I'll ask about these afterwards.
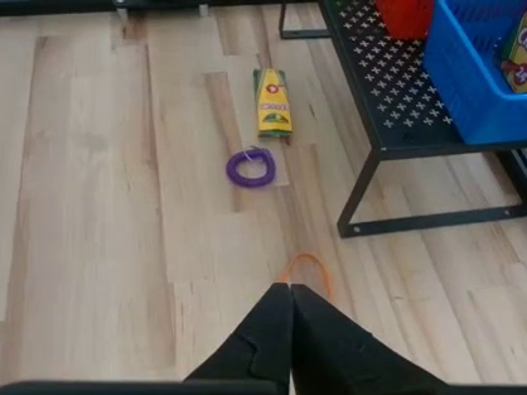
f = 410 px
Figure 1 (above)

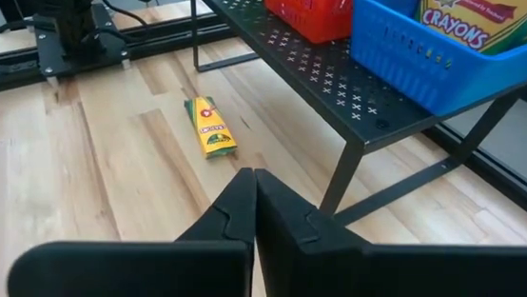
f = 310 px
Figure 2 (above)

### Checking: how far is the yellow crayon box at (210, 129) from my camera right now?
37.2 centimeters

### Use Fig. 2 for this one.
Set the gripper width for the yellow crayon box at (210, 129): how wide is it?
3.7 centimeters

